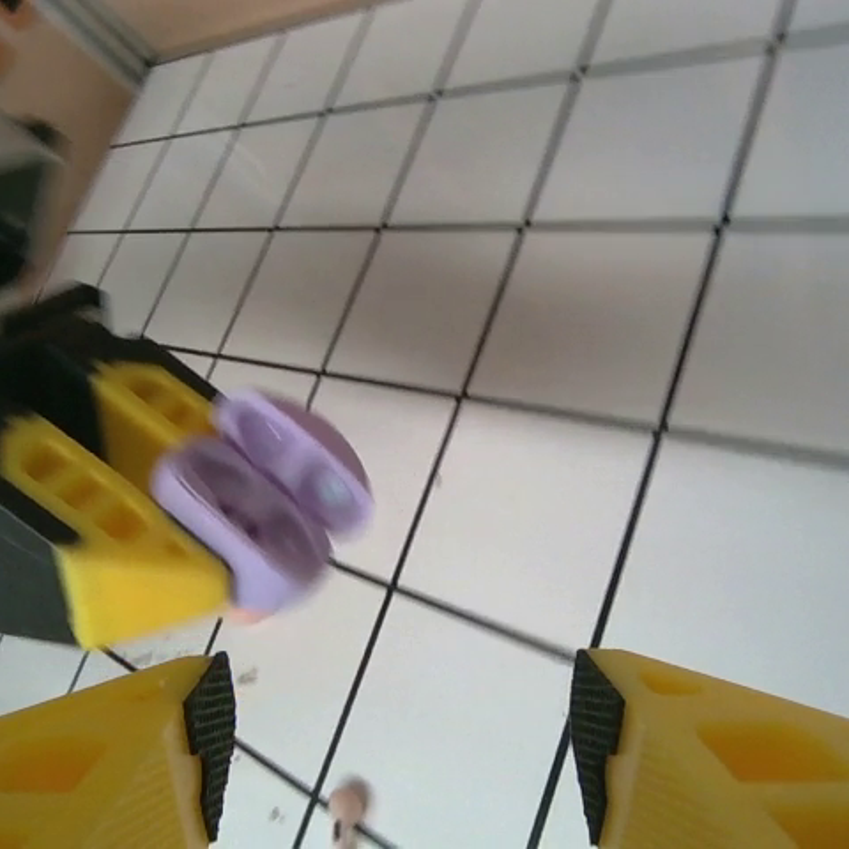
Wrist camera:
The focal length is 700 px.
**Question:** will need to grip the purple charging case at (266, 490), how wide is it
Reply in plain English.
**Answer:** The physical width of the purple charging case at (266, 490) comes out to 44 millimetres.

